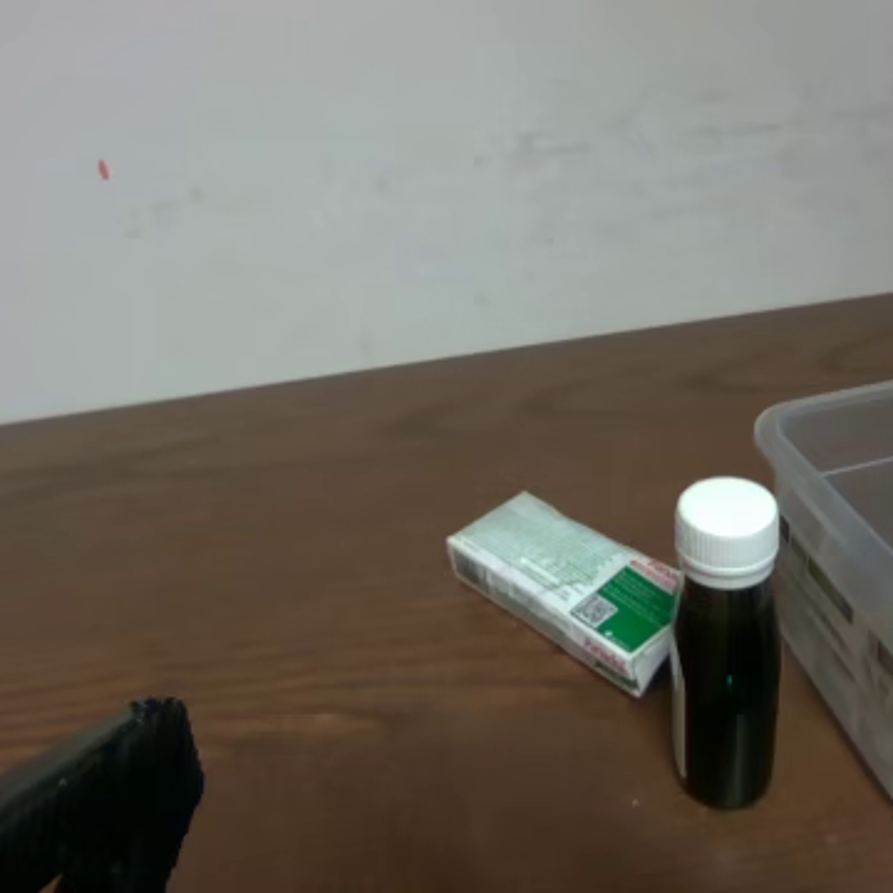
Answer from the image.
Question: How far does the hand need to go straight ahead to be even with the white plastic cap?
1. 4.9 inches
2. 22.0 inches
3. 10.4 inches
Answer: 1

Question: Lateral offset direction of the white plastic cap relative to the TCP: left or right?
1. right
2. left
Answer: 1

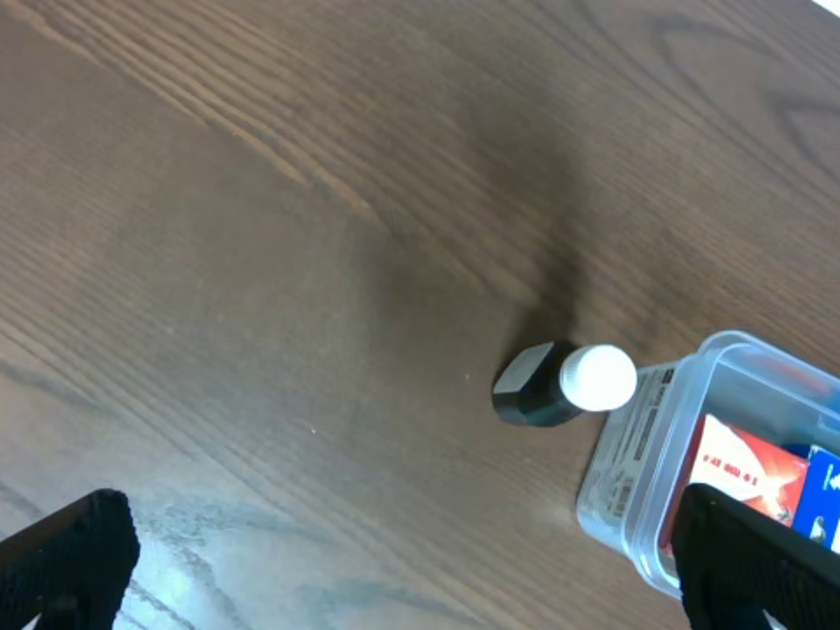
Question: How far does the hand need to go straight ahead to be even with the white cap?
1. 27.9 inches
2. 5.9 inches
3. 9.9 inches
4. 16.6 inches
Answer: 2

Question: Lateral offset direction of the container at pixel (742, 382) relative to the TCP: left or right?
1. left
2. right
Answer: 2

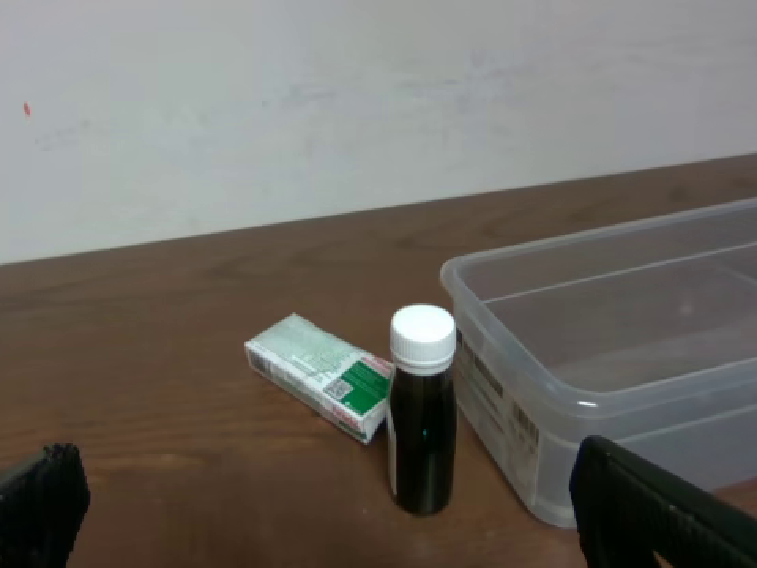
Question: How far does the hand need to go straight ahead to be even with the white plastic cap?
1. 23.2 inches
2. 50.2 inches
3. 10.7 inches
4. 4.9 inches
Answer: 4

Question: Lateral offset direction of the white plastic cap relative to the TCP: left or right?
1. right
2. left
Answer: 1

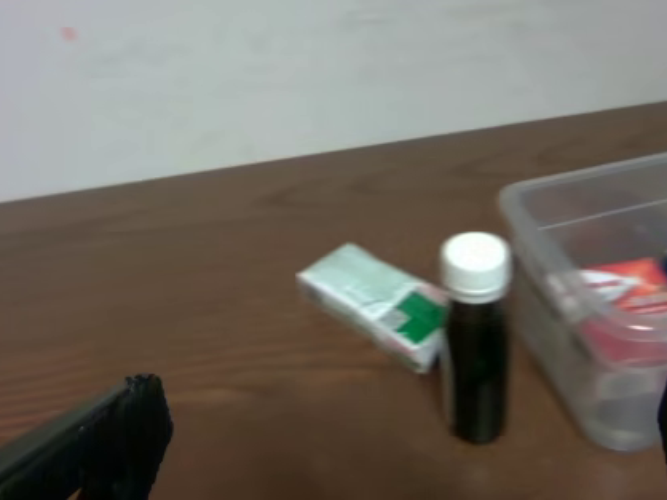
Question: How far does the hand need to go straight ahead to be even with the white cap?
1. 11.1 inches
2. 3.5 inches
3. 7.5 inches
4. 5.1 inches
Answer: 4

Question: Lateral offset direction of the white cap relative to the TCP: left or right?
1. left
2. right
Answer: 2

